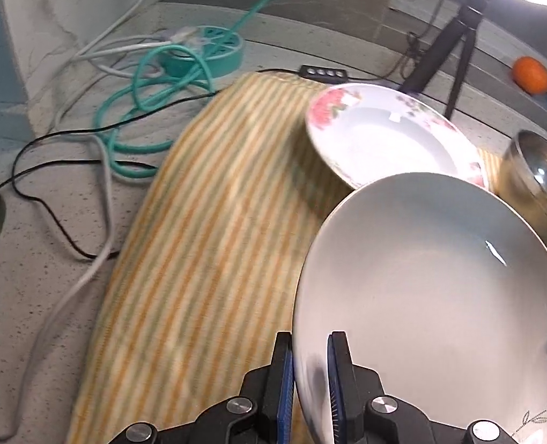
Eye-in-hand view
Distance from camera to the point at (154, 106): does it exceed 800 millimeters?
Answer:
Nope
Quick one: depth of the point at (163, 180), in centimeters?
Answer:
24.6
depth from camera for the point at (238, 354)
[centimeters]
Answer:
18.7
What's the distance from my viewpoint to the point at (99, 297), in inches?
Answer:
8.7
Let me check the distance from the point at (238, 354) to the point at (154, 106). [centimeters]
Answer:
27.7
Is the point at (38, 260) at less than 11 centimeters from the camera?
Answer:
Nope
